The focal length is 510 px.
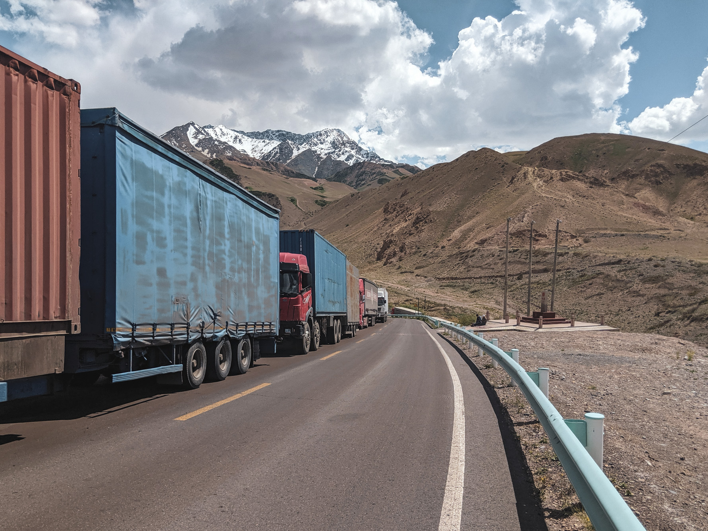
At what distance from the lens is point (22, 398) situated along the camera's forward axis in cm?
541

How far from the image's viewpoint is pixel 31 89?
5.38 meters

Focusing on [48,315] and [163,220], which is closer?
[48,315]

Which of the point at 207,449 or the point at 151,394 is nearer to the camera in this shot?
the point at 207,449

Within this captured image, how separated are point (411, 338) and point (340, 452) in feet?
67.1

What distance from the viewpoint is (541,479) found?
4732 millimetres

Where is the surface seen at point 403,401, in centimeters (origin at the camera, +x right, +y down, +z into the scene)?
(81, 224, 843)

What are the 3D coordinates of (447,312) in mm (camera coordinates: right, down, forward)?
(11409, 5764, 63007)

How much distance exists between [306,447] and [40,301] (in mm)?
3308

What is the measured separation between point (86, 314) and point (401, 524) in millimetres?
4980

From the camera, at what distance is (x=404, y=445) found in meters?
5.80

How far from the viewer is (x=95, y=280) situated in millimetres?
6617

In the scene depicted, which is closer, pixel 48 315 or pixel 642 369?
pixel 48 315

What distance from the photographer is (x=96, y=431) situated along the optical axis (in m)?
6.00

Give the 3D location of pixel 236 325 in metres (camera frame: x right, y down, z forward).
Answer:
(-2.52, 1.27, 10.74)

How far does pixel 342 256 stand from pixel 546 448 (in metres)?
19.4

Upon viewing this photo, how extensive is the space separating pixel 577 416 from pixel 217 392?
5.72 metres

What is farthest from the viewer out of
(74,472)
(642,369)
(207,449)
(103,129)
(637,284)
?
(637,284)

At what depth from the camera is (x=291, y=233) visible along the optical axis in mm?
18081

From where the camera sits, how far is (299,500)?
4060 mm

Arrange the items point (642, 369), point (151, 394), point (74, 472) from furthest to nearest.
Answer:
point (642, 369) → point (151, 394) → point (74, 472)

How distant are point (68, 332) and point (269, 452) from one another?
9.14 feet

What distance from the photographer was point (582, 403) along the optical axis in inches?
330
